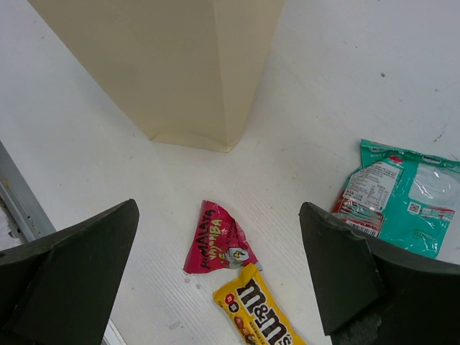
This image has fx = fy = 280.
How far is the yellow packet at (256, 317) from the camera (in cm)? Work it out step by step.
True size ≈ 5.1 cm
Endpoints: (237, 330), (276, 305)
Size in the image = √((276 - 237)² + (330 - 305)²) = 46 px
Depth = focal length · true size / size in the image = 280 · 5.1 / 46 = 31.0 cm
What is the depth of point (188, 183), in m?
0.371
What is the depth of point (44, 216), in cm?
37.1
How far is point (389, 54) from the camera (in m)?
0.400
